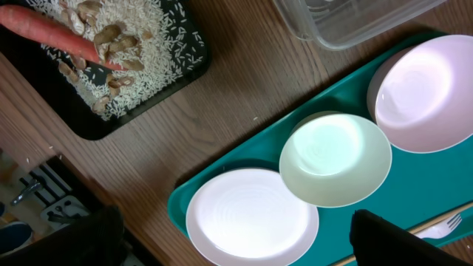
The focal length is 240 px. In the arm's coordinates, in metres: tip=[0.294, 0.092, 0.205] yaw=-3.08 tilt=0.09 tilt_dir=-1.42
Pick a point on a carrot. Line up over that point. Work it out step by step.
Carrot: at (25, 21)
Going straight down, the gripper lands at: (238, 98)
Gap right in the picture ~ -0.222 m
Gap up in the picture ~ 0.083 m
Picture right, in the arm's axes = (cos(yaw), sin(yaw)) = (cos(-3.08), sin(-3.08)) = (-0.998, -0.062)
Picture up, in the arm's axes = (-sin(yaw), cos(yaw)) = (0.062, -0.998)
Move = gap right * picture right + gap up * picture up = -0.222 * (-0.998, -0.062) + 0.083 * (0.062, -0.998) = (0.227, -0.069) m
Target = tip + move = (0.294, 0.092) + (0.227, -0.069) = (0.521, 0.023) m
Length of the move = sqrt(0.227**2 + (-0.069)**2) = 0.237 m
Lined up before moving (within 0.02 m)? 0.237 >= 0.02, so no
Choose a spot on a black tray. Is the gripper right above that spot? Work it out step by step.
Black tray: at (37, 66)
Going straight down, the gripper lands at: (238, 98)
Gap right in the picture ~ -0.235 m
Gap up in the picture ~ 0.037 m
Picture right, in the arm's axes = (cos(yaw), sin(yaw)) = (cos(-3.08), sin(-3.08)) = (-0.998, -0.062)
Picture up, in the arm's axes = (-sin(yaw), cos(yaw)) = (0.062, -0.998)
Move = gap right * picture right + gap up * picture up = -0.235 * (-0.998, -0.062) + 0.037 * (0.062, -0.998) = (0.237, -0.022) m
Target = tip + move = (0.294, 0.092) + (0.237, -0.022) = (0.531, 0.070) m
Length of the move = sqrt(0.237**2 + (-0.022)**2) = 0.238 m
Lined up (within 0.02 m)? 0.238 >= 0.02, so no
